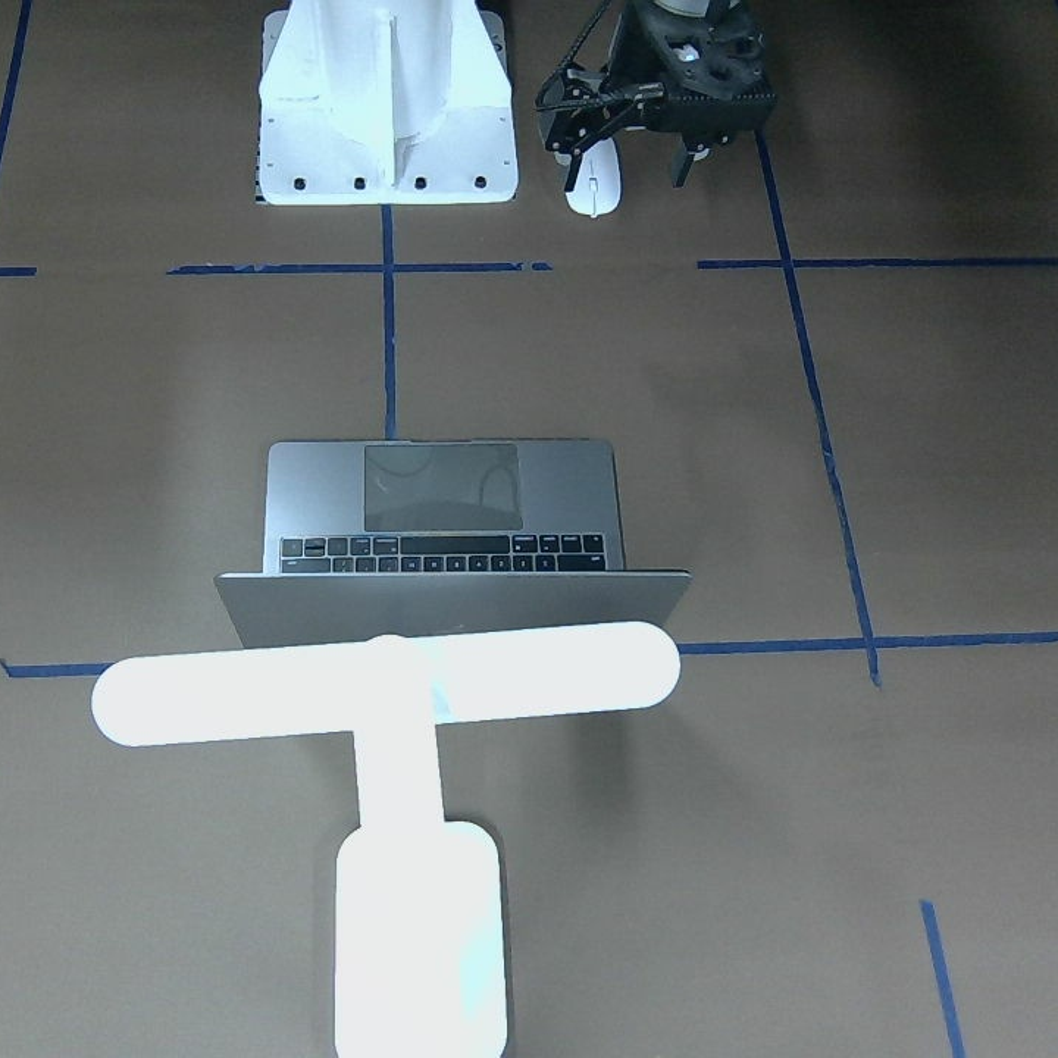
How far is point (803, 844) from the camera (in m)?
0.79
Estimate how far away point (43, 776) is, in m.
0.78
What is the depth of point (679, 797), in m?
0.80
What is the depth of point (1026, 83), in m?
1.14
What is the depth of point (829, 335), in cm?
98.9
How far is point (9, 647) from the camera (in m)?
0.82
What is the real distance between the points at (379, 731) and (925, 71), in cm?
107.0
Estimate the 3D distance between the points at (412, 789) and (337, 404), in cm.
54.5
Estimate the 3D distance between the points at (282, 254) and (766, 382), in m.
0.49
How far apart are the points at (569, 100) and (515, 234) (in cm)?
32.3
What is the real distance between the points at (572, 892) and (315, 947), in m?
0.20
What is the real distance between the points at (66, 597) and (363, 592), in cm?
32.7
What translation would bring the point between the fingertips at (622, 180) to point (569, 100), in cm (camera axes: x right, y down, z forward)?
-5.1, -2.1, -9.5
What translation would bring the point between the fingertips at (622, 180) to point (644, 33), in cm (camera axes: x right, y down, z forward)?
-0.8, -4.5, -14.1
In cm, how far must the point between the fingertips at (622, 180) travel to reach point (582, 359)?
20.1
